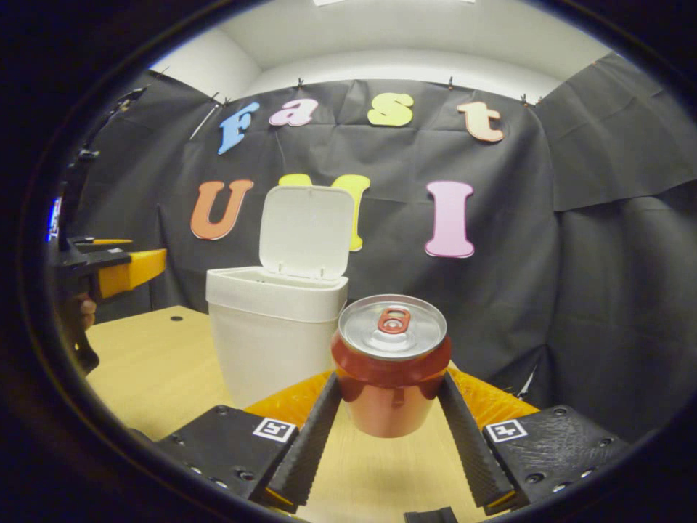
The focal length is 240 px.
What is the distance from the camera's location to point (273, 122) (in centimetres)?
89.4

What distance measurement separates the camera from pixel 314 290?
0.871ft

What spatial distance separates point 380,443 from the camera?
0.270 metres

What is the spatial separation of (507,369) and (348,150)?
1.126 metres

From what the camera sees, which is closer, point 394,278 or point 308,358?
point 308,358

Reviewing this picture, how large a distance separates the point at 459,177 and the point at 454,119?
34.1 cm

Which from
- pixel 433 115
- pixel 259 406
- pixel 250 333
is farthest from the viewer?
pixel 433 115

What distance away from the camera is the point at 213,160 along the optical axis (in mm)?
928

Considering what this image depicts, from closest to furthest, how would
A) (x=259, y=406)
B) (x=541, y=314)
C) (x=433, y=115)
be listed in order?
(x=259, y=406), (x=541, y=314), (x=433, y=115)

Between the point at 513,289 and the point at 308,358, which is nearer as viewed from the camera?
the point at 308,358

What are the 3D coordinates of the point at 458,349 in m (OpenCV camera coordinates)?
(0.369, 0.347, 0.685)

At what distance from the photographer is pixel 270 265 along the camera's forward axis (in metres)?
0.483

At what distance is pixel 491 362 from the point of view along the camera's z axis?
25.25 inches

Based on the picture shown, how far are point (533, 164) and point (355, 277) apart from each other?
85.7 centimetres

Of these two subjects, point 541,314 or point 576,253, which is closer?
point 576,253

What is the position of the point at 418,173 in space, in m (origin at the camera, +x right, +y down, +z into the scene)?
(0.240, -0.367, 0.761)

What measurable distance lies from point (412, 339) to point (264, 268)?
0.442 meters

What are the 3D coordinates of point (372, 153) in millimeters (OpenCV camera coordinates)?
(72, -473, 809)

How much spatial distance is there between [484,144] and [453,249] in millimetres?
515

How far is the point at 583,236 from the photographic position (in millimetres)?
440

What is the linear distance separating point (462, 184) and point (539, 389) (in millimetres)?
921

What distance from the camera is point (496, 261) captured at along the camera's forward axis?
0.667 metres

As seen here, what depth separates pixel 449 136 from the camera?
0.728m
